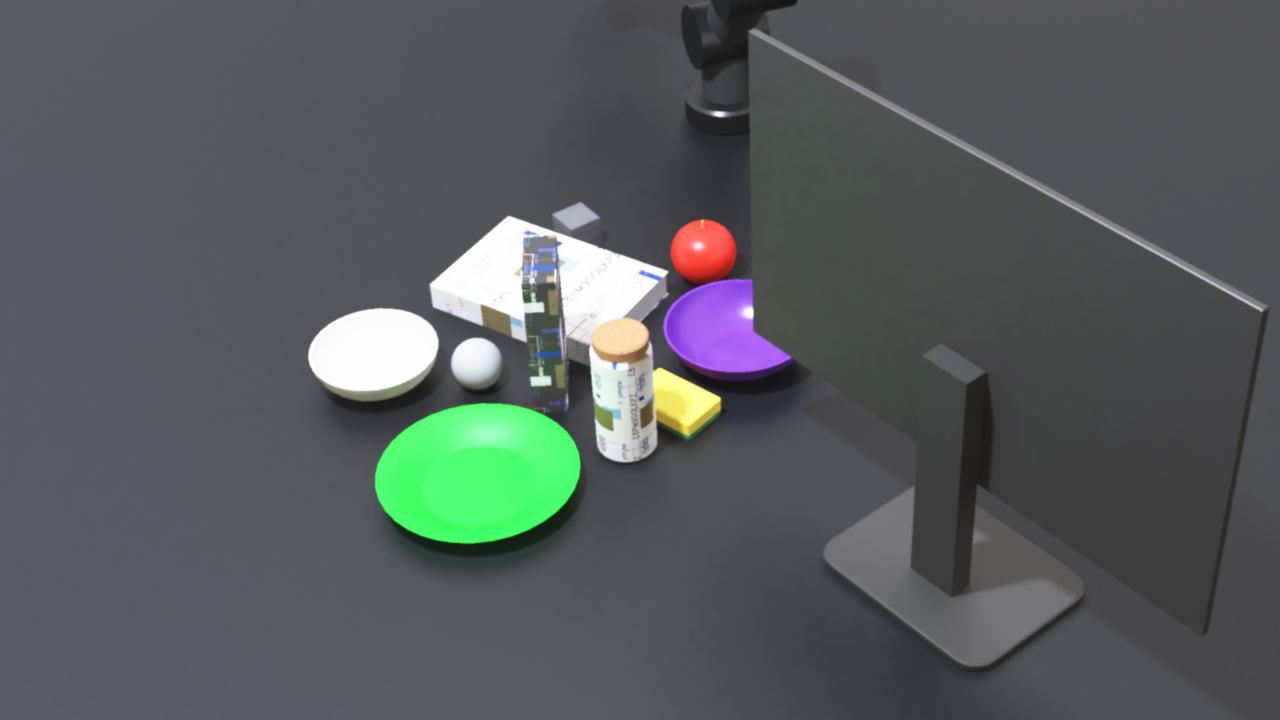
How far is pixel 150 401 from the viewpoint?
2.259 metres

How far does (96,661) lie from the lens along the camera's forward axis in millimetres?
1957

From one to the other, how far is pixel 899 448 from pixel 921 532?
8.13 inches

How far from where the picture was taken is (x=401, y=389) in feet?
7.236

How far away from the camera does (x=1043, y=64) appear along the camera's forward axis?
2719mm

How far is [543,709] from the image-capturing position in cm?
188.3

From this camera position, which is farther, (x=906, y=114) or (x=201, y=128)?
(x=201, y=128)

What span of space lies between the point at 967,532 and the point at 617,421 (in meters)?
0.395

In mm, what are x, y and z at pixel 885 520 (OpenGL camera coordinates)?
(248, -162, -2042)

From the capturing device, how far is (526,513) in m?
2.077

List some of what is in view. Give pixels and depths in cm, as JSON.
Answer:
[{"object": "plate", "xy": [477, 473], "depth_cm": 213.4}, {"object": "bowl", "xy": [374, 354], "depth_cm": 229.8}]

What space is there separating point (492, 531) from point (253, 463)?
29.7cm

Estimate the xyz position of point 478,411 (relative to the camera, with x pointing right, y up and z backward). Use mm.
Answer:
(-175, -56, -2185)

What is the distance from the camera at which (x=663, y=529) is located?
2.061m

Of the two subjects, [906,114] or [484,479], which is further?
[484,479]

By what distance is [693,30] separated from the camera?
8.391 ft

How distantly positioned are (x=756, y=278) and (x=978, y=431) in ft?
1.006

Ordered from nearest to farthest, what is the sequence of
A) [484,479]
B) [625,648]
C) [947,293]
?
[947,293]
[625,648]
[484,479]
